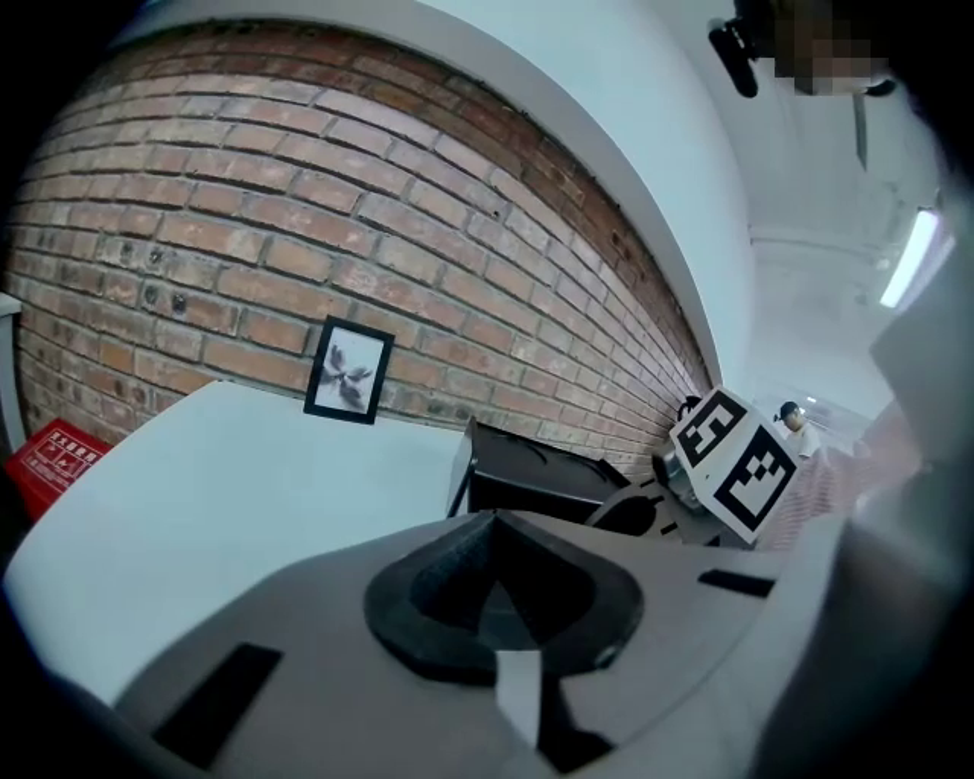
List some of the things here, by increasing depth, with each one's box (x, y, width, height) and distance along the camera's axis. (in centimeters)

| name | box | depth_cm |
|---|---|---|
| black box | [447, 418, 183, 105] | 21.9 |
| black picture frame | [303, 316, 91, 108] | 30.0 |

